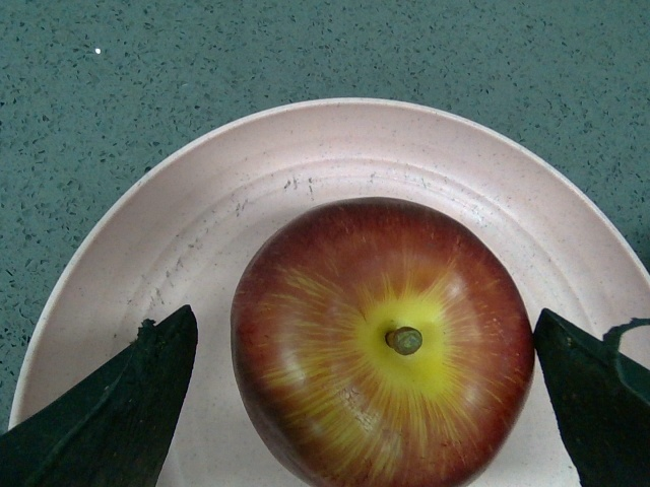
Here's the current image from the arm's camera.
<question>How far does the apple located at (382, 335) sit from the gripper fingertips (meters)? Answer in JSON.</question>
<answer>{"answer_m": 0.015}</answer>
